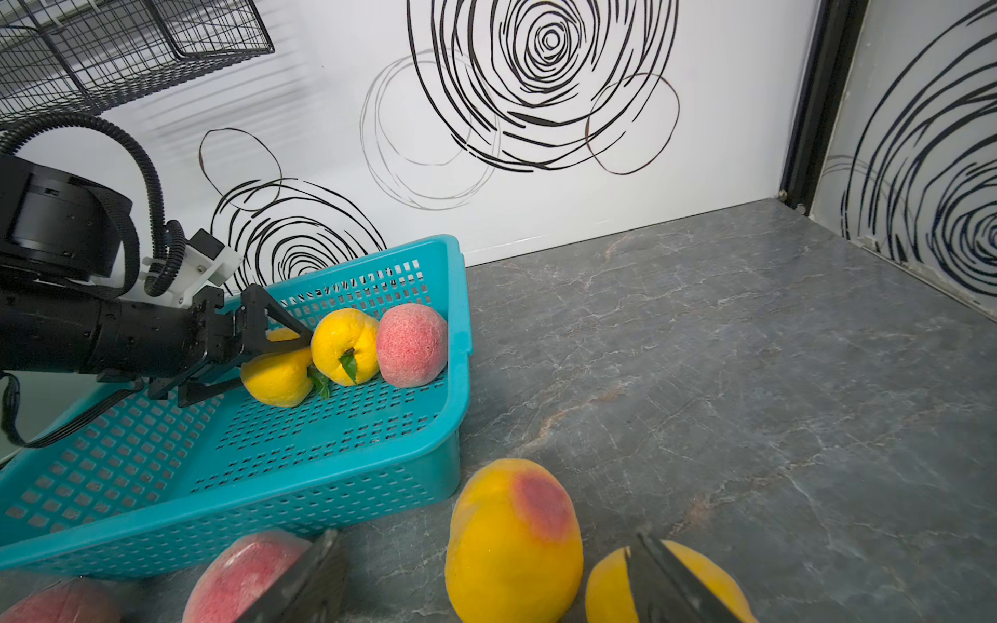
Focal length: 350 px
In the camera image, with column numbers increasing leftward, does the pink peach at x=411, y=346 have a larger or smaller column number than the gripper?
Larger

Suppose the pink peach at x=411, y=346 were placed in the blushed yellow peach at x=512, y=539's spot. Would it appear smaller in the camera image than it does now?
No

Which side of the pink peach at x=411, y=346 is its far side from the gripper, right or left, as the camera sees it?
Left

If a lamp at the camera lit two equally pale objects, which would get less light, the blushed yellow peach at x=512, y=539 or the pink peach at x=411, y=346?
The pink peach

